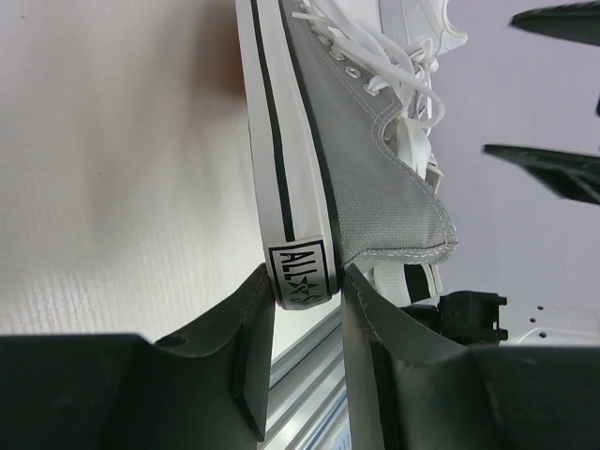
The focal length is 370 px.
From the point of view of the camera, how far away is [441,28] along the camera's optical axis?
21.11 inches

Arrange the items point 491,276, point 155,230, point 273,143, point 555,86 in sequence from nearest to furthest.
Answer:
point 273,143
point 155,230
point 555,86
point 491,276

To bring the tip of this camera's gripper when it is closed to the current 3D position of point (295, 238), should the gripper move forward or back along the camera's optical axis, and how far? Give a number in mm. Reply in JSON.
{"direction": "back", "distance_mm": 31}

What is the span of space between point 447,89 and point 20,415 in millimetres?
832

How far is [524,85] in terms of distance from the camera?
0.678 m

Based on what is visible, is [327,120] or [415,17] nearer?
[327,120]

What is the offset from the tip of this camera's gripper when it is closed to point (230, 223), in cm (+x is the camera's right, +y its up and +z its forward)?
(-5.4, 2.1, 11.0)

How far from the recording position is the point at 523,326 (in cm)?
44.2

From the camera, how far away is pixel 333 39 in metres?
0.195

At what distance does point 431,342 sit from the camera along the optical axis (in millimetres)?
71

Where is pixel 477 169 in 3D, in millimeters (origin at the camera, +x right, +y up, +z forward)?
(351, 114, 739)

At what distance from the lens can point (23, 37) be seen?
0.498 feet

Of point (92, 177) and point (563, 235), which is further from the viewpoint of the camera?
point (563, 235)

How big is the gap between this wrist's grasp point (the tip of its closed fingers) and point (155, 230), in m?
0.103

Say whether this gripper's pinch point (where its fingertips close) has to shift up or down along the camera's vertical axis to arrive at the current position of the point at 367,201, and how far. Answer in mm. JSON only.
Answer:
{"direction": "up", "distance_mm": 28}

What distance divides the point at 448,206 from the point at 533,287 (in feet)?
0.752

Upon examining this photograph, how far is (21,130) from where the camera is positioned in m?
0.150

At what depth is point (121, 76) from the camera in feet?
0.620

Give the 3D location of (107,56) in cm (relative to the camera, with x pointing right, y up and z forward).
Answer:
(-10.0, 8.5, 18.3)

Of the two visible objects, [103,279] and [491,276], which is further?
[491,276]

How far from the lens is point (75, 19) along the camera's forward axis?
170 mm

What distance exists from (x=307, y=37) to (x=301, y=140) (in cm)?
7.5

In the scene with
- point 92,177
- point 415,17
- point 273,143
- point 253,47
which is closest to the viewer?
point 273,143

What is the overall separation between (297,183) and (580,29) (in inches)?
6.72

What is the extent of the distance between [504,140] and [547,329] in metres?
0.414

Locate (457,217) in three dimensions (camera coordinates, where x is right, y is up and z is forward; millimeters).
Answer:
(323, 16, 774)

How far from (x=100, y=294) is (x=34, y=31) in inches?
4.72
